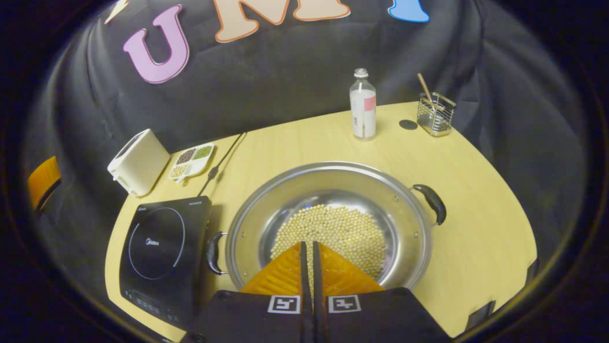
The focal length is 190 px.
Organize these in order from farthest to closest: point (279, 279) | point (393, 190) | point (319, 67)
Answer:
point (319, 67)
point (393, 190)
point (279, 279)

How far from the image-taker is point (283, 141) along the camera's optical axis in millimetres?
532

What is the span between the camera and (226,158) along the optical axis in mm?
535

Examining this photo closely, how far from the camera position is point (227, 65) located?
41.7 cm

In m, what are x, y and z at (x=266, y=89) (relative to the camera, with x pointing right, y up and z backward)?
(-0.115, 0.277, -0.503)

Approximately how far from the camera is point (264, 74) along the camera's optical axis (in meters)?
0.460

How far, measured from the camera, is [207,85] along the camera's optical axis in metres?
0.454

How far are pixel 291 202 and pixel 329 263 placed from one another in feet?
0.758

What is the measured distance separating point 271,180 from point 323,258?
0.218 meters

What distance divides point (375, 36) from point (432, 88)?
302 millimetres

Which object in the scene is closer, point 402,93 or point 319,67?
point 319,67

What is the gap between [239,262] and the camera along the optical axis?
234mm

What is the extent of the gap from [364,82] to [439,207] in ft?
1.063

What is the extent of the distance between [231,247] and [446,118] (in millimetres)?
565

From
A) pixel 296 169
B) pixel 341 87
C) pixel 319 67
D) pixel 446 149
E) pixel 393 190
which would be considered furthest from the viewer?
pixel 341 87

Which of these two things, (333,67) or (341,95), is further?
(341,95)

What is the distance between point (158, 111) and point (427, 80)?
0.953 meters

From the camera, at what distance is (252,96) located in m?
0.516

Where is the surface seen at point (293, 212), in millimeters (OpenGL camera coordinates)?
(-20, -88, -343)

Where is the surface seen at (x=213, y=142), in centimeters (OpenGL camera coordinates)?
(-33.6, 11.8, -62.3)

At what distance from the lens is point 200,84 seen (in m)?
0.442

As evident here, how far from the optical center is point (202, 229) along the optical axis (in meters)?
0.301

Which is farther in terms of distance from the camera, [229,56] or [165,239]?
[229,56]
